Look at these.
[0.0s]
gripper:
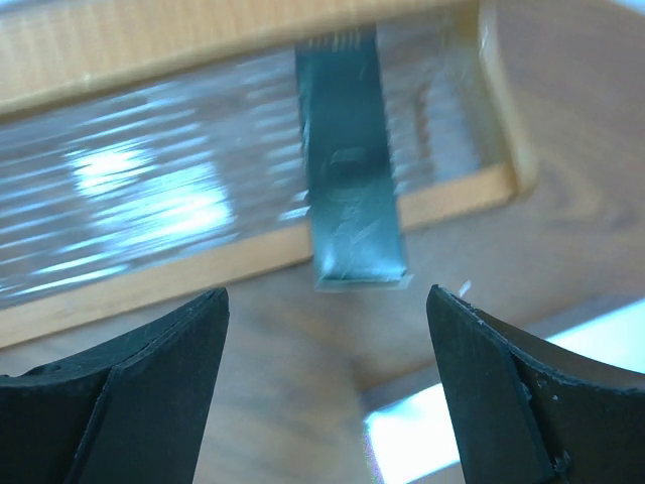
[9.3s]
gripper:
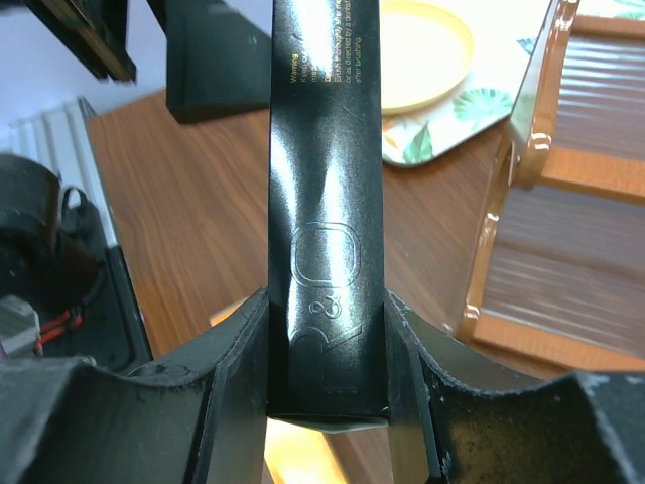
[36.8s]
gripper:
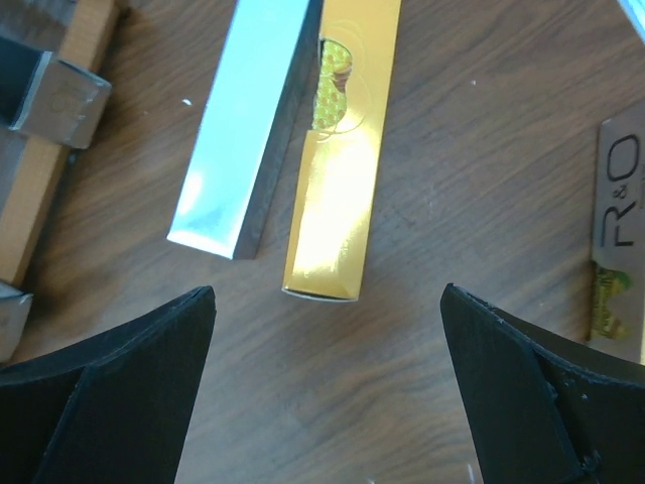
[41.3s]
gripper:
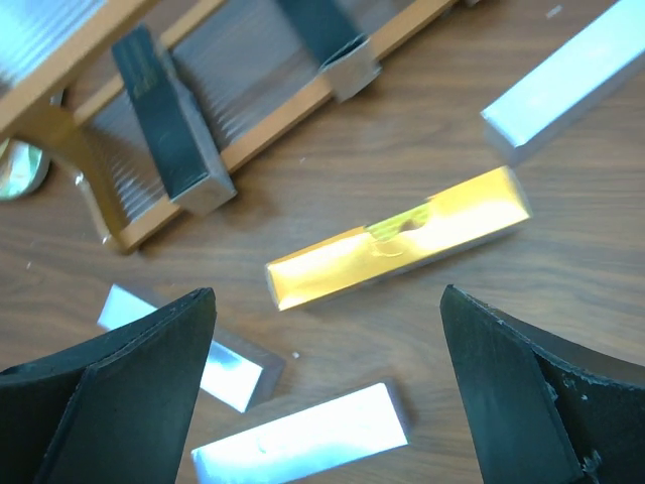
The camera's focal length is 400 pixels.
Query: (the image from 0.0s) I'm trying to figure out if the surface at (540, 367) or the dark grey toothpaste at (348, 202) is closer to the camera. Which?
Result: surface at (540, 367)
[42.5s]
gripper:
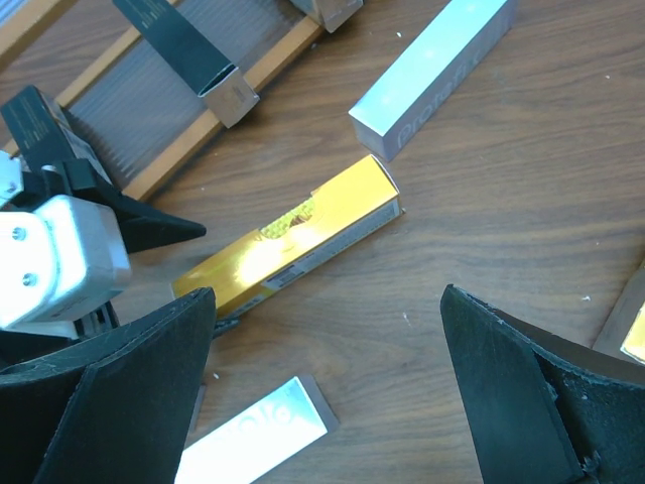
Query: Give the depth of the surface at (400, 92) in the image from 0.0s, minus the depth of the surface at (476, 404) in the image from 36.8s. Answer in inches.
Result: 5.5
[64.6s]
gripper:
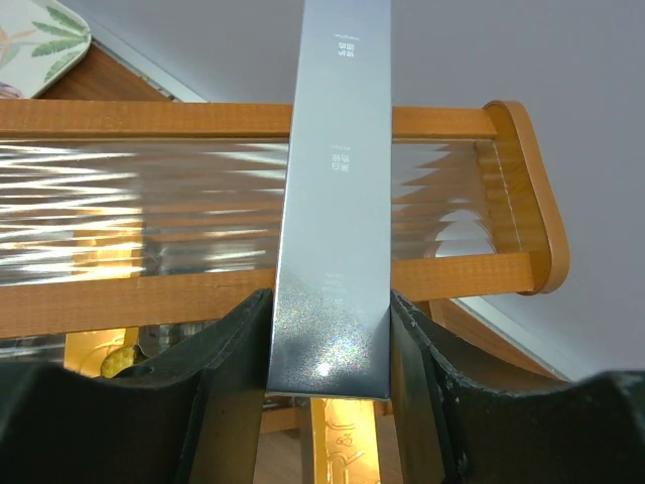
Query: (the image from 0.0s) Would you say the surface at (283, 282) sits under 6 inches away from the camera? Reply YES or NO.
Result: NO.
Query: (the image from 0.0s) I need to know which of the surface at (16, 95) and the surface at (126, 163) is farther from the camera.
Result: surface at (126, 163)
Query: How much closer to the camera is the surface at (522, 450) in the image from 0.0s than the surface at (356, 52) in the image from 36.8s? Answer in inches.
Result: 5.0
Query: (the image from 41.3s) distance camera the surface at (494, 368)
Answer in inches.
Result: 4.0
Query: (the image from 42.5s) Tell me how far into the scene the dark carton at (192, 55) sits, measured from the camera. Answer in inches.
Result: 13.0
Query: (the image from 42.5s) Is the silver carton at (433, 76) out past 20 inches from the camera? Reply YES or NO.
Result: NO.
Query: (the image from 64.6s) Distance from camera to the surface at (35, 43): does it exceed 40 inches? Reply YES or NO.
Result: NO.
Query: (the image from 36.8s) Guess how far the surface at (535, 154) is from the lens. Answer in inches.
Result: 9.5
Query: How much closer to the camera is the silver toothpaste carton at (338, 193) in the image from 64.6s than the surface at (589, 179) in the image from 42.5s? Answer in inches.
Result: 6.2
